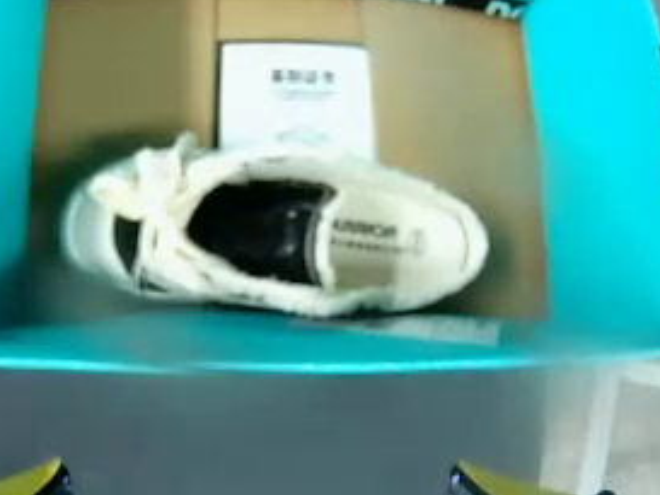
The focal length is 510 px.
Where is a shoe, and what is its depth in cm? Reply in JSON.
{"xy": [271, 228], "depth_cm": 27.2}
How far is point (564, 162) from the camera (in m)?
0.313
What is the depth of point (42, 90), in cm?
33.8
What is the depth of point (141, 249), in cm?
27.5
